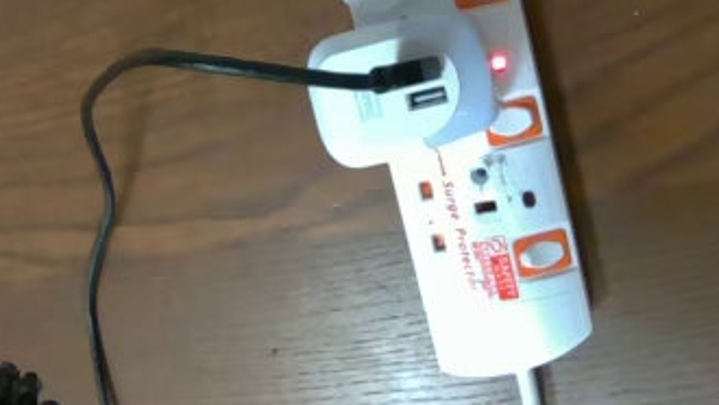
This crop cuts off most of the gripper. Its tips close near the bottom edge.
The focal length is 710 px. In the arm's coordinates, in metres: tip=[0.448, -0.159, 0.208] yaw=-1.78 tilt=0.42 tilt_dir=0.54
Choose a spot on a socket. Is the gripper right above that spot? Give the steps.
Socket: at (478, 192)
Going straight down, the gripper lands at: (506, 173)
Offset right in the image ≈ -0.011 m
Offset up in the image ≈ -0.009 m
Image right, in the arm's axes = (cos(yaw), sin(yaw)) = (cos(-1.78), sin(-1.78)) = (-0.208, -0.978)
Image up, in the arm's axes = (-sin(yaw), cos(yaw)) = (0.978, -0.208)
Move = offset right * image right + offset up * image up = -0.011 * (-0.208, -0.978) + (-0.009) * (0.978, -0.208) = (-0.007, 0.013) m
Goal = tip + move = (0.448, -0.159) + (-0.007, 0.013) = (0.441, -0.146) m
Distance to move = sqrt((-0.007)^2 + 0.013^2) = 0.015 m
Lined up (within 0.02 m)? 0.015 < 0.02, so yes
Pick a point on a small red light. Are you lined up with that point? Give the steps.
Small red light: at (500, 62)
Going straight down, the gripper lands at: (506, 173)
Offset right in the image ≈ -0.004 m
Offset up in the image ≈ 0.043 m
Image right, in the arm's axes = (cos(yaw), sin(yaw)) = (cos(-1.78), sin(-1.78)) = (-0.208, -0.978)
Image up, in the arm's axes = (-sin(yaw), cos(yaw)) = (0.978, -0.208)
Move = offset right * image right + offset up * image up = -0.004 * (-0.208, -0.978) + 0.043 * (0.978, -0.208) = (0.043, -0.005) m
Goal = tip + move = (0.448, -0.159) + (0.043, -0.005) = (0.491, -0.164) m
Distance to move = sqrt(0.043^2 + (-0.005)^2) = 0.043 m
Lined up (within 0.02 m)? 0.043 >= 0.02, so no
